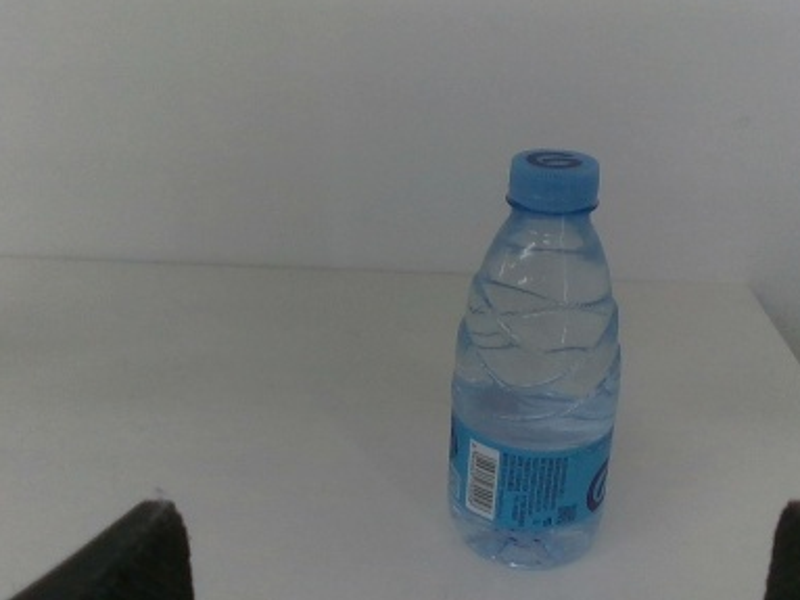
(1) After a top-bottom mirror of this image, would the blue cap at (x=552, y=174) sit in the left or right half?
Solution: Right
(2) Because of the blue cap at (x=552, y=174), which side of the frame is the safe lane, left or right?
Solution: Left
